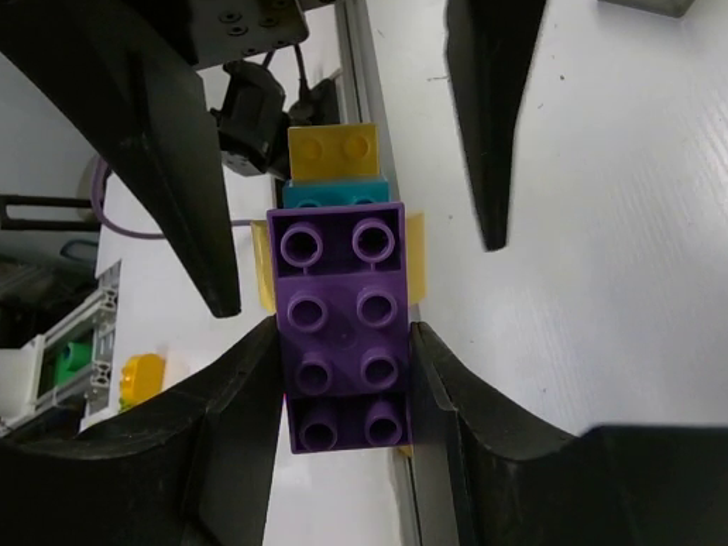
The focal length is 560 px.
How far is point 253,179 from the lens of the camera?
26.37 inches

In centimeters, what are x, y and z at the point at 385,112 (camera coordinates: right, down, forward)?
(2.1, -15.7, 53.7)

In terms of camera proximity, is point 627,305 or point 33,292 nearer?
point 627,305

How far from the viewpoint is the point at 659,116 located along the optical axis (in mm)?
348

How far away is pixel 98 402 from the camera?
0.799 meters

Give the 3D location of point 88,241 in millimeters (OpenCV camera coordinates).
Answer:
(-1359, -154, 2724)

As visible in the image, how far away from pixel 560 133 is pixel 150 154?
33.7cm

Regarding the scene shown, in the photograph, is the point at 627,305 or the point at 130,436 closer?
the point at 130,436

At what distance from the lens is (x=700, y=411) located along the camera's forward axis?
0.293m

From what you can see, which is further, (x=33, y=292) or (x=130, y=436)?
(x=33, y=292)

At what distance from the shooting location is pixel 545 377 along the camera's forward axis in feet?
1.175

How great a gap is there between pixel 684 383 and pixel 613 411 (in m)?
0.043

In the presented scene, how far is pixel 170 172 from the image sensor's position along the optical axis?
0.134m

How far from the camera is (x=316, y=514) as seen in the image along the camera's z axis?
459mm

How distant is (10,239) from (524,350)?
2836 millimetres

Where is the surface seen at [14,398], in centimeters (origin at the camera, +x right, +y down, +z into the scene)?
(-59.8, 21.5, 95.0)

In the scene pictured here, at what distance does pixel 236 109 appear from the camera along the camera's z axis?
0.455 meters

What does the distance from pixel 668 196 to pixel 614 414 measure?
13.5cm

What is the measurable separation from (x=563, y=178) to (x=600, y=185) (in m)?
0.028

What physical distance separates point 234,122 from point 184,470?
1.386 feet

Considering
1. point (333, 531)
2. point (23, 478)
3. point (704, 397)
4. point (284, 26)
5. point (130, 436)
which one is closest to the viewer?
point (23, 478)

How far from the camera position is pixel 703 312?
0.304 meters

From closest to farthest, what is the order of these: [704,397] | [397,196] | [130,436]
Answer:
1. [130,436]
2. [704,397]
3. [397,196]
